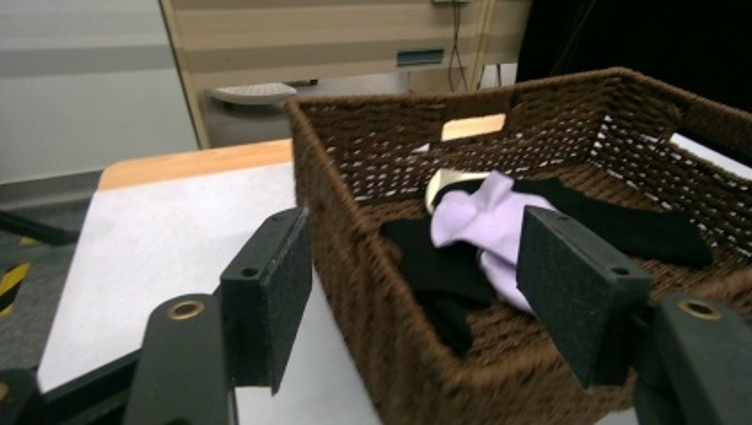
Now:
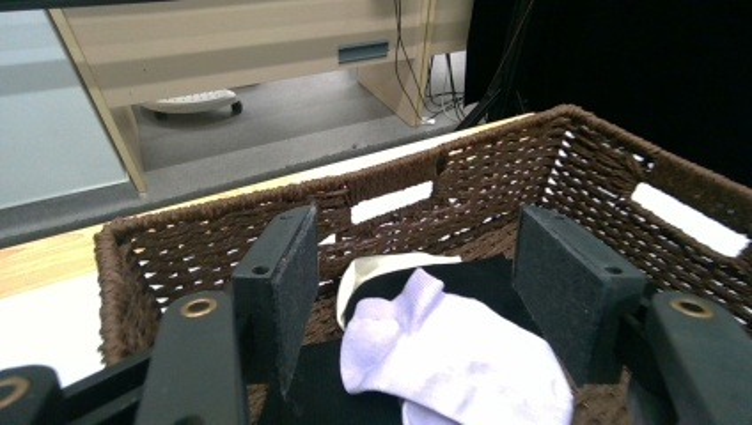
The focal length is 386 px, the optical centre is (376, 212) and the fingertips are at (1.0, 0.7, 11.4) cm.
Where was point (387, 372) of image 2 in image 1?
[470, 233]
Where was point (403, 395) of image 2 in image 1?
[482, 247]
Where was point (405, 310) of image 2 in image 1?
[482, 199]
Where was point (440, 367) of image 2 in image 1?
[510, 232]
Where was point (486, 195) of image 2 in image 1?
[546, 137]
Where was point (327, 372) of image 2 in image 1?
[420, 237]
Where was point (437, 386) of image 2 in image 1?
[507, 244]
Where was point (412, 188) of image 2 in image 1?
[489, 117]
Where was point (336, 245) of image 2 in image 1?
[428, 152]
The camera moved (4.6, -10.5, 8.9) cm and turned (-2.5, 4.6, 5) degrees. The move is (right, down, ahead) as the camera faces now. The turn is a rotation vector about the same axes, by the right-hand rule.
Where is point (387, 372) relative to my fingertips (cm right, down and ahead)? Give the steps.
In image 1: (470, 233)
Lens distortion: small
Corrected for the turn = (470, 233) rotated by (2.5, -4.6, -5) degrees = (438, 209)
Shift in y = 209 − 372 = -163 px
Pixels from centre = 209 − 212 = -3 px
Depth = (focal length × move down − pixels from centre × move ahead) ÷ shift = (386 × (-10.5) − (-3) × 8.9) ÷ (-163) = (-4053 − (-26.7)) ÷ (-163) = -4026.3 ÷ (-163) = 24.7 cm
Right of the camera = (x − centre x) × depth ÷ focal length = (387 − 376) × 24.7 ÷ 386 = 0.7 cm
Down from the camera = (y − centre y) × depth ÷ focal length = (372 − 212) × 24.7 ÷ 386 = 10.2 cm
From the fingertips = (right, down, depth) − fingertips = (0.7, 10.2, 24.7) − (1.0, 0.7, 11.4) = (-0.3, 9.5, 13.3) cm
Would closing now pinch that exact spot? no
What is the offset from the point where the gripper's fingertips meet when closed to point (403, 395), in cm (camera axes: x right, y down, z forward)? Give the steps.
In image 1: (482, 247)
Lens distortion: small
Corrected for the turn = (482, 247) rotated by (2.5, -4.6, -5) degrees = (451, 222)
Shift in y = 222 − 395 = -173 px
Pixels from centre = 222 − 212 = 10 px
Depth = (focal length × move down − pixels from centre × move ahead) ÷ shift = (386 × (-10.5) − 10 × 8.9) ÷ (-173) = (-4053 − 89) ÷ (-173) = -4142 ÷ (-173) = 23.9 cm
Right of the camera = (x − centre x) × depth ÷ focal length = (403 − 376) × 23.9 ÷ 386 = 1.7 cm
Down from the camera = (y − centre y) × depth ÷ focal length = (395 − 212) × 23.9 ÷ 386 = 11.3 cm
From the fingertips = (right, down, depth) − fingertips = (1.7, 11.3, 23.9) − (1.0, 0.7, 11.4) = (0.7, 10.6, 12.5) cm
Would closing now pinch that exact spot? no
